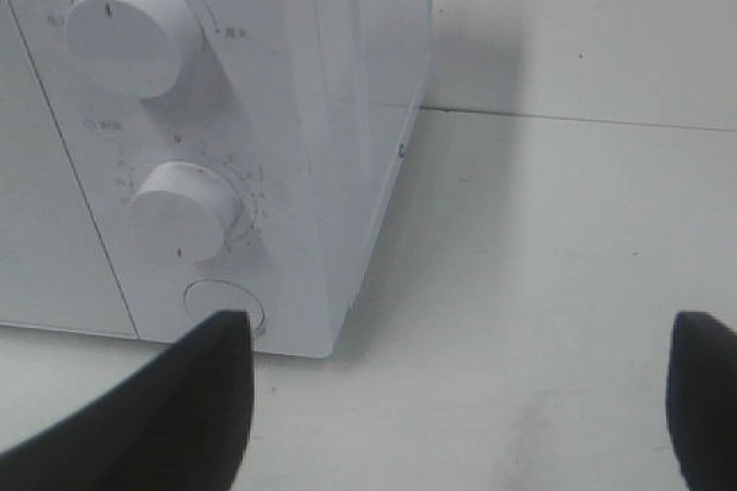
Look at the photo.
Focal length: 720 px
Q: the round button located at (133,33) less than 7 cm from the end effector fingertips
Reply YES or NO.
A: NO
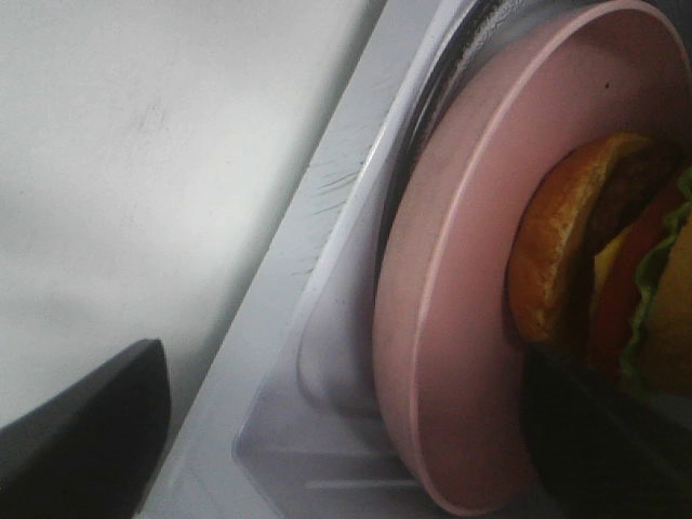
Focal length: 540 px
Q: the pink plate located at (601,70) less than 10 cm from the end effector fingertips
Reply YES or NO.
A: NO
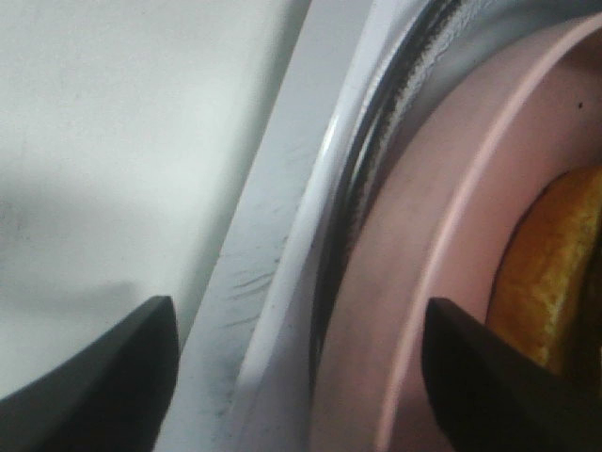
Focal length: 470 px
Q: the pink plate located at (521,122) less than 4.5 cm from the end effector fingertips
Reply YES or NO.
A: NO
